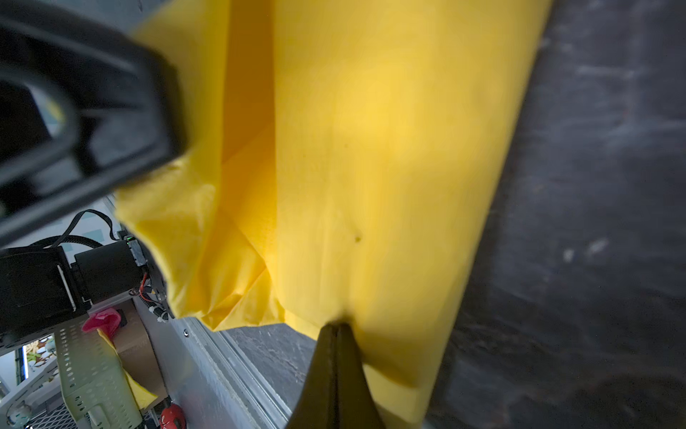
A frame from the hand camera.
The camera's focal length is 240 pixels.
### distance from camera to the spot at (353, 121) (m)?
Around 0.062 m

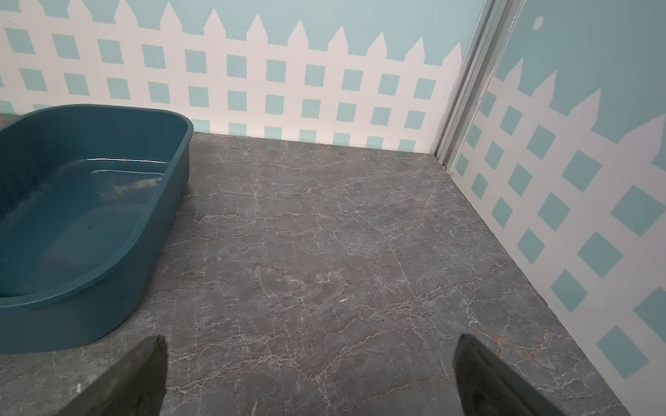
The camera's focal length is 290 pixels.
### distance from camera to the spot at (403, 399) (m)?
Around 0.207 m

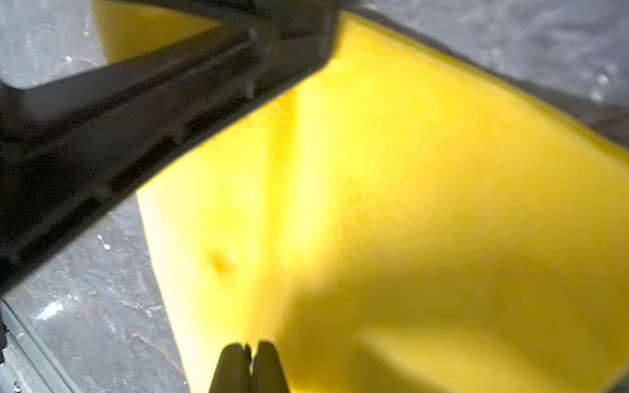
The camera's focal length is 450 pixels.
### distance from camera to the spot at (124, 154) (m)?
Around 0.069 m

